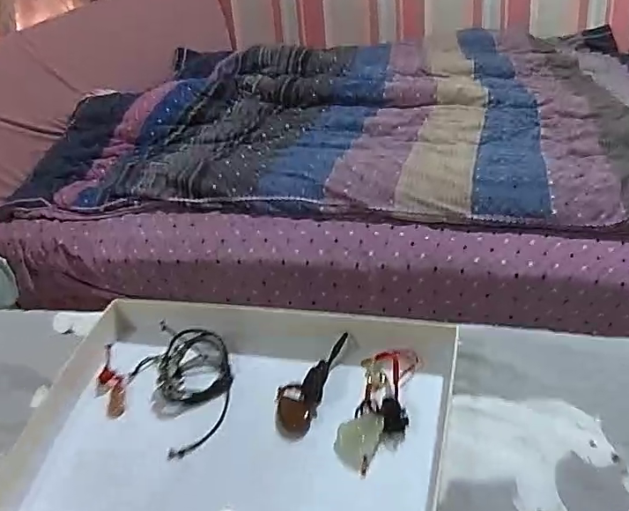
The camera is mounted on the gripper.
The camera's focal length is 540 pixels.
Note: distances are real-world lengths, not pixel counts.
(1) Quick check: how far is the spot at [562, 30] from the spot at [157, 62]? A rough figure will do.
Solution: 1.9 m
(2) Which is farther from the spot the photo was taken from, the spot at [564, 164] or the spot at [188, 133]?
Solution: the spot at [188, 133]
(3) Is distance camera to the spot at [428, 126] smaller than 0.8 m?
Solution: no
